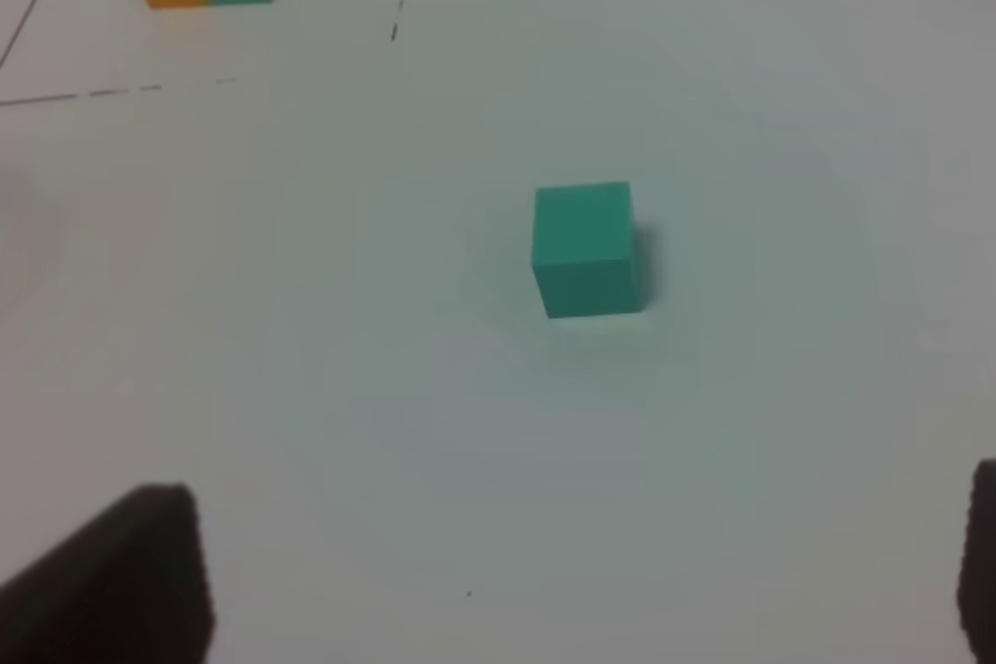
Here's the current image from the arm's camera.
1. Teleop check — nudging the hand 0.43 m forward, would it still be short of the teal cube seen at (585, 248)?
no
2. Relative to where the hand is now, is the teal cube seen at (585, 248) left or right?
right
